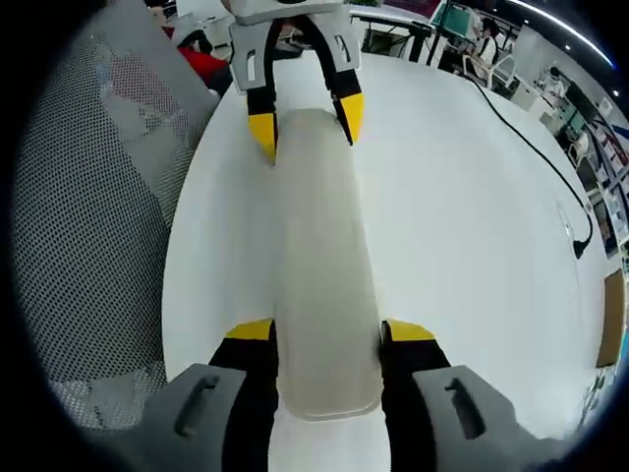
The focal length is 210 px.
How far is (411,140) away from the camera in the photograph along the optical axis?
20.9 centimetres

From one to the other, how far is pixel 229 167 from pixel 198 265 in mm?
97

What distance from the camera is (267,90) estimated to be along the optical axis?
13.0 centimetres

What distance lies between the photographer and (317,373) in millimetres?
89

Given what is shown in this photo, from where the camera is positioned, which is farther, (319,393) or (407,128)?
(407,128)

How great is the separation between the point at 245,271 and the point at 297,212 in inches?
2.27

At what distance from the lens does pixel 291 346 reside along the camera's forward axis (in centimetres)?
9.6

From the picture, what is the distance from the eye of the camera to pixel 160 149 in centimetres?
15.7

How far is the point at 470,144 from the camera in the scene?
22.3 cm

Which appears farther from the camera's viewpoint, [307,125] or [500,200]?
[500,200]

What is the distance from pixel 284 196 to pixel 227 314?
9.2 cm

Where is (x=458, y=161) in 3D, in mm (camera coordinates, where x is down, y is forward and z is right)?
(-82, 202, 159)

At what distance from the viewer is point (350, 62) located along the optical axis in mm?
127

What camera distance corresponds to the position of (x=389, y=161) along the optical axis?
0.624 feet

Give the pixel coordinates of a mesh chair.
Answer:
(84, 197)

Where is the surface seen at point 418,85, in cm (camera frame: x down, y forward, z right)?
(-27.5, 29.3, 17.6)

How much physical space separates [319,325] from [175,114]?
266 mm

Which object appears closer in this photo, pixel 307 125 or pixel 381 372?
pixel 381 372
